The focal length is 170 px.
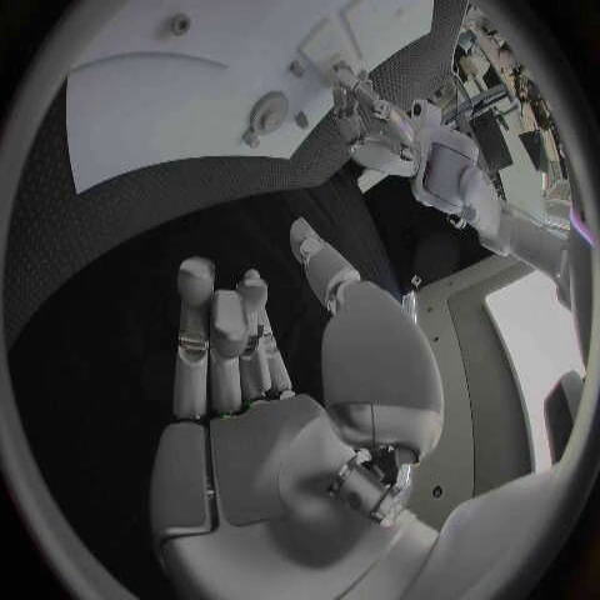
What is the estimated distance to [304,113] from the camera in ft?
0.756

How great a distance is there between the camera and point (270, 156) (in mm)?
308

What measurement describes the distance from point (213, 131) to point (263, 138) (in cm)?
10.2

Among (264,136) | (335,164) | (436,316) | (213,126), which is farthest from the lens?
(436,316)

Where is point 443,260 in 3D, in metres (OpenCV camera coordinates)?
(2.365, -0.495, 2.059)

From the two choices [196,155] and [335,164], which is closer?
[196,155]

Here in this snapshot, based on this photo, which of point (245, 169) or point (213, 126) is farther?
point (245, 169)

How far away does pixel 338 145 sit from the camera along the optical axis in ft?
1.440

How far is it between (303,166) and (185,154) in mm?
372

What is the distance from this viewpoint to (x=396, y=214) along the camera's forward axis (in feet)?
7.089

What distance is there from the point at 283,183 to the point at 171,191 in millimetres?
346

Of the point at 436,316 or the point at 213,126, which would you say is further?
the point at 436,316

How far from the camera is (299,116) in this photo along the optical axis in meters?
0.225

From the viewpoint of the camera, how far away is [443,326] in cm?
158.2

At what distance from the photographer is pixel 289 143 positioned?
0.295 meters

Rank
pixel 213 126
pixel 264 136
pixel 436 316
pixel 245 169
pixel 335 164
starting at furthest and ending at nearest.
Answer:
pixel 436 316, pixel 335 164, pixel 245 169, pixel 264 136, pixel 213 126

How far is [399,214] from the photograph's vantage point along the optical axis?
2.147 m

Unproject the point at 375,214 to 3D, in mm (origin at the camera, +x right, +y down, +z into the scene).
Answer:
(1220, -1034, 2272)

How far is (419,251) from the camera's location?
7.160ft

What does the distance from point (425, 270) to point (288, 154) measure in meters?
2.837

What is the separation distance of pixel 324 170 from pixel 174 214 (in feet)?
1.805

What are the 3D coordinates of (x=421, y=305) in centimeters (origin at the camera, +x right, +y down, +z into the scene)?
(194.6, 7.9, 216.5)

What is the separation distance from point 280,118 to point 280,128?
55 mm
